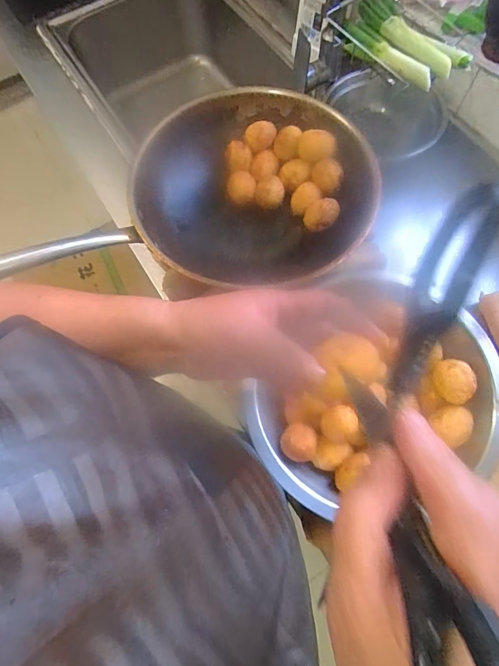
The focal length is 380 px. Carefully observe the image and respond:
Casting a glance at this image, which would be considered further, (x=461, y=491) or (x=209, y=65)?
(x=209, y=65)

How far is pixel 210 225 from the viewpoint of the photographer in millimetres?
575

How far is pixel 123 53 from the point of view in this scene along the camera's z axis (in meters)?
1.222

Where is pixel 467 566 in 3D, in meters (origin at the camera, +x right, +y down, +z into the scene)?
(0.068, 0.073, 0.118)

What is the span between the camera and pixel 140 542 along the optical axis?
18.3 centimetres

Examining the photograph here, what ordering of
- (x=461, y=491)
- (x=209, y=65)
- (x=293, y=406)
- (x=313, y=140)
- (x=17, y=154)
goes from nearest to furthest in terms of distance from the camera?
(x=461, y=491)
(x=293, y=406)
(x=313, y=140)
(x=209, y=65)
(x=17, y=154)

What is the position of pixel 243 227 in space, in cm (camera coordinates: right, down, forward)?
(-0.9, -16.1, 57.8)

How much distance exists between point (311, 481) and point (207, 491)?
0.196 m

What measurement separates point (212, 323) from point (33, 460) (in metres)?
0.138

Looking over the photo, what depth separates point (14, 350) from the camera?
219 mm

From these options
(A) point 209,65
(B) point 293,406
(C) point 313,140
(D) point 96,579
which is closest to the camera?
(D) point 96,579

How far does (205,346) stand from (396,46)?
566 millimetres

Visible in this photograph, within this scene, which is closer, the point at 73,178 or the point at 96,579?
the point at 96,579

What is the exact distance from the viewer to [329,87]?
0.692m

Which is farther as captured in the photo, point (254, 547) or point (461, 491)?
point (254, 547)

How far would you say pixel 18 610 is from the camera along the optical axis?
5.12 inches

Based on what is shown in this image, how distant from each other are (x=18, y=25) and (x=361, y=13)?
778 mm

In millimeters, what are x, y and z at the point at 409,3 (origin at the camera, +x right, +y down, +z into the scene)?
(260, -536, 607)

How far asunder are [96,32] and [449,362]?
1386 millimetres

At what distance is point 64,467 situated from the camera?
18.6cm

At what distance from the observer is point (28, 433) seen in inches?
7.22

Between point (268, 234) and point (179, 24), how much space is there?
0.899m

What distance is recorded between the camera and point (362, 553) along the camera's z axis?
0.141 meters
